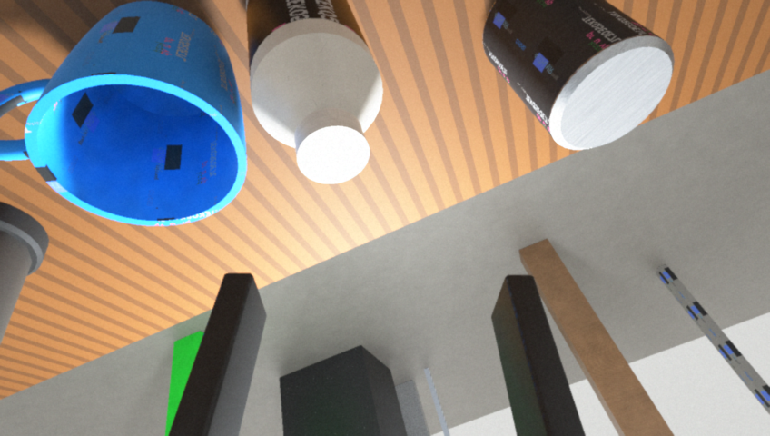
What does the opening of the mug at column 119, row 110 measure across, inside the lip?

Around 9 centimeters.

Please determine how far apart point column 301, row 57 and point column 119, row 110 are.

Around 16 centimeters.

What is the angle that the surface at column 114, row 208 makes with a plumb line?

Around 1°.

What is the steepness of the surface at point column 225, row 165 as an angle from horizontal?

Around 88°.

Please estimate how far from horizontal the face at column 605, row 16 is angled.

Around 90°.

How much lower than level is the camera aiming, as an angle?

Around 40°.

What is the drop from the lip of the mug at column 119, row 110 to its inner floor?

Around 9 centimeters.

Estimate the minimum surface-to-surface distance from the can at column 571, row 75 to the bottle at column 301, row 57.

Around 10 centimeters.

